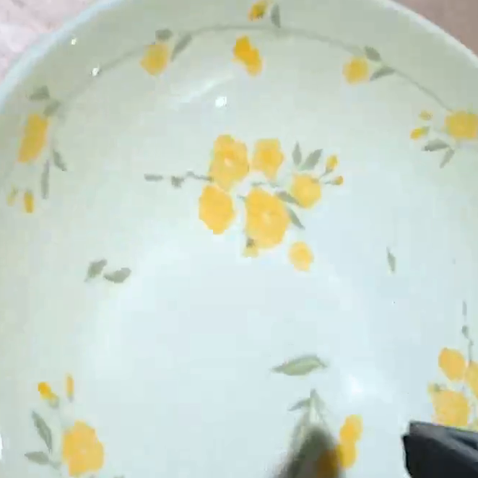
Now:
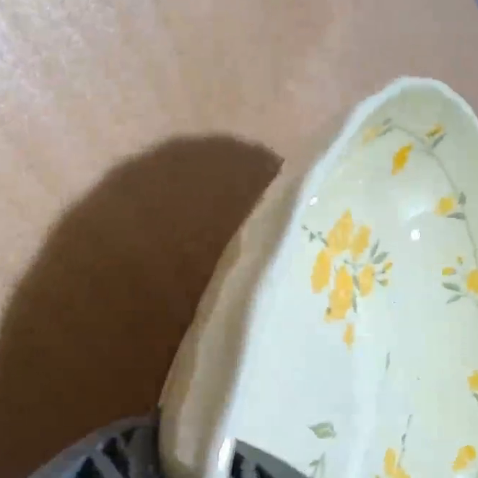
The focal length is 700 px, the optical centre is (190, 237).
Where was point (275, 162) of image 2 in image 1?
hidden
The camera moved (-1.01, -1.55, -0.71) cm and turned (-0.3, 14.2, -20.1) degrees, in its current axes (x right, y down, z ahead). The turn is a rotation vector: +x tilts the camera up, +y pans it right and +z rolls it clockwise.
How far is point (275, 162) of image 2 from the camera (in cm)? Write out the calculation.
In image 1: hidden, so can't triangulate
Depth by eye ≈ 22.5 cm
